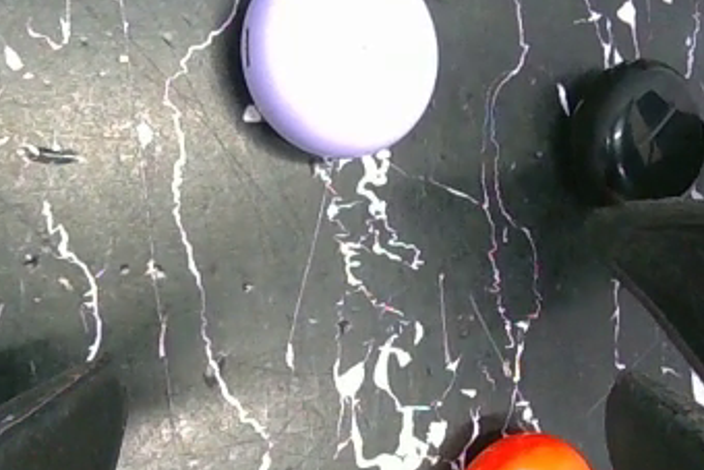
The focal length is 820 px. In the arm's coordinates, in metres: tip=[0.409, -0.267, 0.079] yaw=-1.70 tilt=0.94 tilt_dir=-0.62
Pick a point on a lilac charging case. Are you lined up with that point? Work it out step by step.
Lilac charging case: at (340, 52)
Going straight down, the gripper lands at: (233, 334)
Offset right in the image ≈ 0.018 m
Offset up in the image ≈ 0.067 m
Image right, in the arm's axes = (cos(yaw), sin(yaw)) = (cos(-1.70), sin(-1.70)) = (-0.129, -0.992)
Image up, in the arm's axes = (-sin(yaw), cos(yaw)) = (0.992, -0.129)
Move = offset right * image right + offset up * image up = 0.018 * (-0.129, -0.992) + 0.067 * (0.992, -0.129) = (0.064, -0.026) m
Goal = tip + move = (0.409, -0.267) + (0.064, -0.026) = (0.473, -0.293) m
Distance to move = sqrt(0.064^2 + (-0.026)^2) = 0.069 m
Lined up (within 0.02 m)? 0.069 >= 0.02, so no
